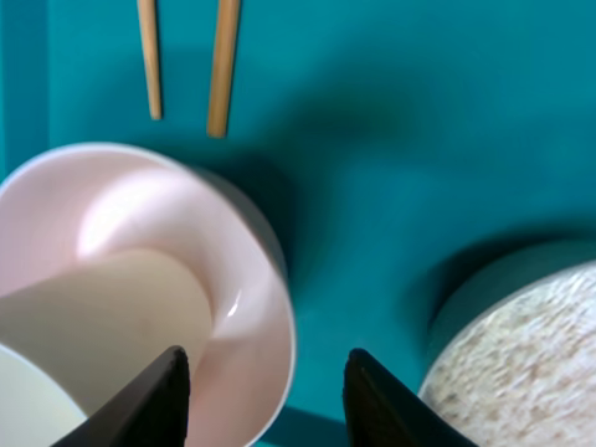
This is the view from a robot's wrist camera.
How far does the camera sit from the surface at (255,318)?
=> 16.3 cm.
closer to camera: the surface at (312,199) or the surface at (157,314)?
=> The surface at (157,314).
Please give distance of the surface at (479,412) from the surface at (312,199).
=> 10.0 cm.
Let me check the distance from the surface at (255,318) to the surface at (256,199).
=> 4.8 cm.
